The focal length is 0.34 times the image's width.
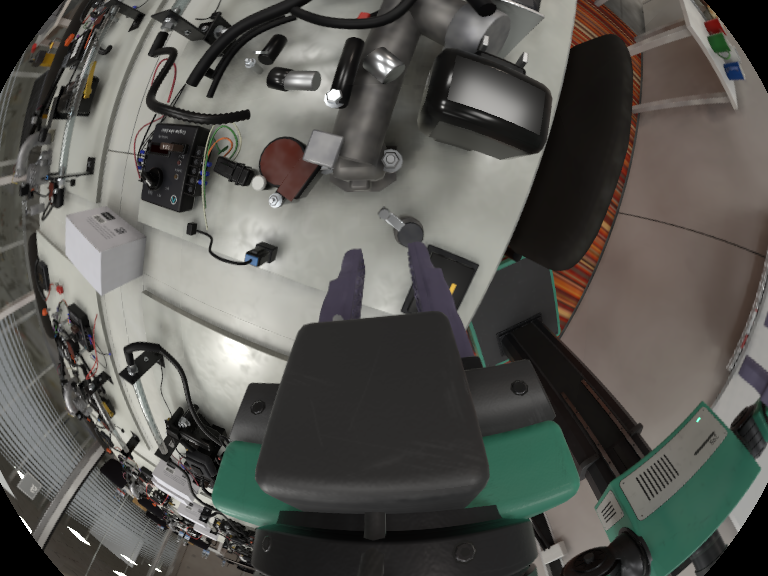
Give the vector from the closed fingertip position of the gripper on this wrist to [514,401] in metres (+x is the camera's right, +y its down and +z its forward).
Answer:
(0.029, 0.047, -0.116)

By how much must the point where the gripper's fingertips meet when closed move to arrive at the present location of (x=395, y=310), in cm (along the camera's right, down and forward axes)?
(1.5, 5.1, 18.8)

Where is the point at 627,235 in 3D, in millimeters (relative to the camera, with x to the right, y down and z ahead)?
(1237, -267, 886)

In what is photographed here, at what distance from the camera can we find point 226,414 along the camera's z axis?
449mm

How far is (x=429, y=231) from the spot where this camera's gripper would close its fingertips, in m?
0.168

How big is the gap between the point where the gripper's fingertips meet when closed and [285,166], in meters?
0.148

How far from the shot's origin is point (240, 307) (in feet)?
1.226

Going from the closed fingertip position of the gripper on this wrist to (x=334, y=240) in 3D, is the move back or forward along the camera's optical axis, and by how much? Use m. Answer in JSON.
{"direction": "forward", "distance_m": 0.155}

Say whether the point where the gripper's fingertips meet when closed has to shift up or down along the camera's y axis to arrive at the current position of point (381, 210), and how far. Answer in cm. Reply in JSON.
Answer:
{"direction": "up", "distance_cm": 4.8}

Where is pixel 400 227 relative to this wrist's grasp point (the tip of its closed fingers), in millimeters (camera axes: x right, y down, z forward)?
(14, -37, 74)

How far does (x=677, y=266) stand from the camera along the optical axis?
568mm

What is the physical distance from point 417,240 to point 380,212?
4.8 cm

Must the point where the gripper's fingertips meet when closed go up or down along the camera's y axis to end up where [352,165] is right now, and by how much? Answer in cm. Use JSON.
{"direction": "up", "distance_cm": 9.7}

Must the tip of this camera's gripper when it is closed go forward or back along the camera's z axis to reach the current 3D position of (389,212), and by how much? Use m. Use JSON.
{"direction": "forward", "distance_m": 0.055}

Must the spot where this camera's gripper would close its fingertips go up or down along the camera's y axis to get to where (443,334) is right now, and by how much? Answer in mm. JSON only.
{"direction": "down", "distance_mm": 28}

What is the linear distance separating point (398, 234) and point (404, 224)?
0.011 metres

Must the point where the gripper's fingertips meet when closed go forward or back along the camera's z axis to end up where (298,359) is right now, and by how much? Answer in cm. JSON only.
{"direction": "back", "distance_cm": 12.4}

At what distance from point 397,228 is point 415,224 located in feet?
0.058

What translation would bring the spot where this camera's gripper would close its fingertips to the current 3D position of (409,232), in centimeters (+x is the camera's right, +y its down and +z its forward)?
(2.3, -3.3, 7.6)

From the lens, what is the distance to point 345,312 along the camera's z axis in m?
0.108
